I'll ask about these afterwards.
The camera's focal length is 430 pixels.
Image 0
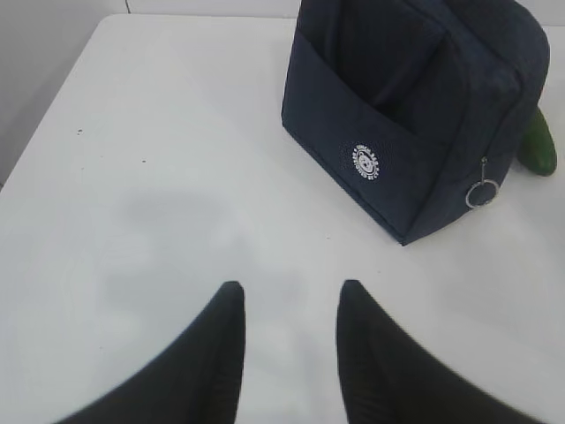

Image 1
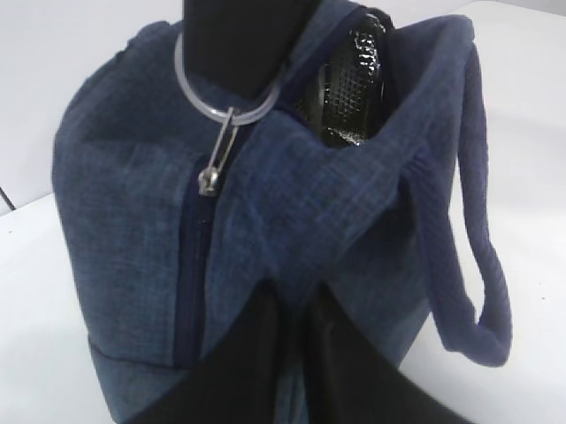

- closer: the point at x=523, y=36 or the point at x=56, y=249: The point at x=56, y=249
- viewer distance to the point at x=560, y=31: 61.9 cm
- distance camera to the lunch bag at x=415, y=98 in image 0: 32.6 cm
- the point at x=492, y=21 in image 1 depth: 66.5 cm
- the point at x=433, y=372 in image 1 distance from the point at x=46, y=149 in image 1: 40.1 cm
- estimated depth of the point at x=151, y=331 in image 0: 35.2 cm
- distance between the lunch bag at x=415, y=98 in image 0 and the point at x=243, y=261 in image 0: 20.0 cm
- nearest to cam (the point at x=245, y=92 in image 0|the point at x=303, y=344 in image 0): The point at x=303, y=344 in image 0
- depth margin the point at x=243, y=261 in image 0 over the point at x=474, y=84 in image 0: 10.6 cm
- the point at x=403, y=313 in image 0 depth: 36.6 cm
